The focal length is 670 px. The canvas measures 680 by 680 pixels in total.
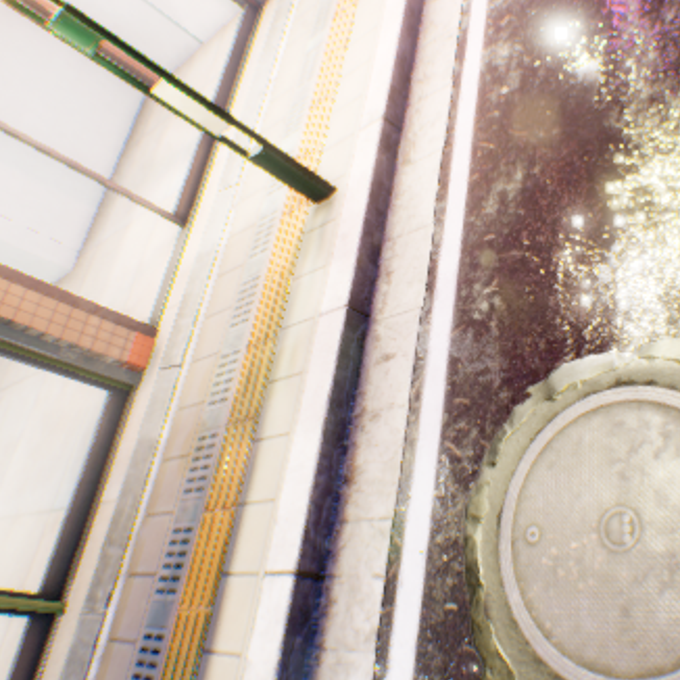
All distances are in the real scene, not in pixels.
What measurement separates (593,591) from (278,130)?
14.3ft

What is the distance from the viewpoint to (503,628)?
7.95ft

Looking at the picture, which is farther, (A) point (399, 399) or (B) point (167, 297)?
(B) point (167, 297)

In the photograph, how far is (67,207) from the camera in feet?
27.5

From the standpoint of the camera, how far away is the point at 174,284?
19.1ft

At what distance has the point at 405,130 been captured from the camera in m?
4.35

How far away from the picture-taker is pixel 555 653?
222 centimetres

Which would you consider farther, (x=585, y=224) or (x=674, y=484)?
(x=585, y=224)

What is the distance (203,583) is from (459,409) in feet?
5.47

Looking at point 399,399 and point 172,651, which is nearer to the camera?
point 399,399

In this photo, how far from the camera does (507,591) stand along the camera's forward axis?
247 centimetres

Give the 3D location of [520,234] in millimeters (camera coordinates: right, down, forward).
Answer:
(895, -520, 3152)

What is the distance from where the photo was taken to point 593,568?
2225mm

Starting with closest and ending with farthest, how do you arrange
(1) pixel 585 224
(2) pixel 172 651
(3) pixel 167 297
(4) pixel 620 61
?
(1) pixel 585 224 < (4) pixel 620 61 < (2) pixel 172 651 < (3) pixel 167 297

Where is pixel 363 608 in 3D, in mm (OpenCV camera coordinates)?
(131, 1171, 3004)

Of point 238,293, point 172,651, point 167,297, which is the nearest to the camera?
point 172,651

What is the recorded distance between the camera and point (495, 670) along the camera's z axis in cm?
239

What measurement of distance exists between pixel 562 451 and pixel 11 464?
238 inches

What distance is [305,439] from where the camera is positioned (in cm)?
350

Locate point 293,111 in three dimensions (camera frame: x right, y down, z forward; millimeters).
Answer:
(-331, -1828, 5419)

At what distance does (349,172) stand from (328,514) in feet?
7.04

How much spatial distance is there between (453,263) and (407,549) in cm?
145

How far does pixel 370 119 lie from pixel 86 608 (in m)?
3.52
